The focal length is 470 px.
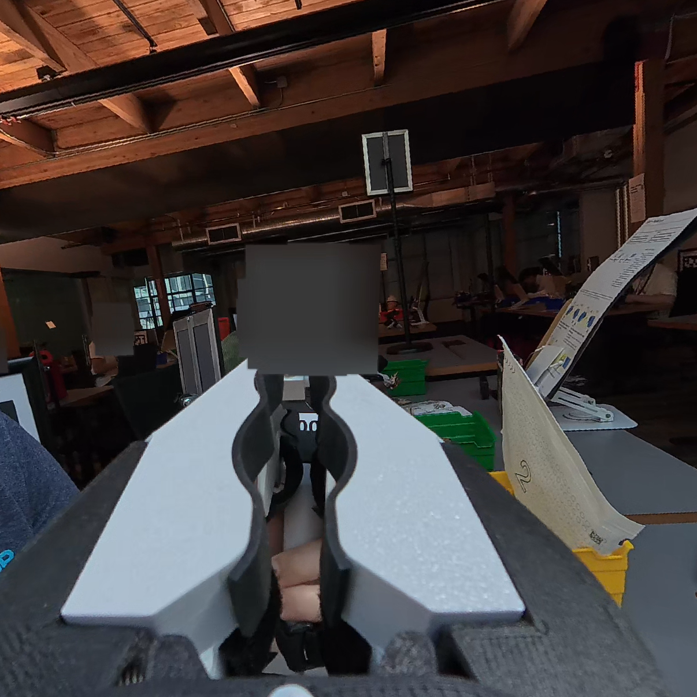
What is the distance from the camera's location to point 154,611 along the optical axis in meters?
0.058

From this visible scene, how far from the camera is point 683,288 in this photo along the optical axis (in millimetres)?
4431

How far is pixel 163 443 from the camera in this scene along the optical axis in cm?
9.0

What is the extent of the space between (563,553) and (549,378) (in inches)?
42.64

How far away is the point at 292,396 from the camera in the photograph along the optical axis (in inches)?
8.57

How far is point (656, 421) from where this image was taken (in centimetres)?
336.2

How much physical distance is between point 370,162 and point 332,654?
2.588 meters

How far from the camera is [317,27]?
3563mm

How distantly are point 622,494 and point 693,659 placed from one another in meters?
0.357

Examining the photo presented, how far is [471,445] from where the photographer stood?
0.771m

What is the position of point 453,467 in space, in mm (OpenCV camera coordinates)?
(19, 24, 90)

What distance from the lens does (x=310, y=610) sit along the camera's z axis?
201mm

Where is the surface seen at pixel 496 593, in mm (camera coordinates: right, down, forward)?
(21, 36, 66)

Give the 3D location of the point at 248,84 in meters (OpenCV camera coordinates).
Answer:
(-0.971, -2.399, 4.495)

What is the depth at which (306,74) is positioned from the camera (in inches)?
198.99
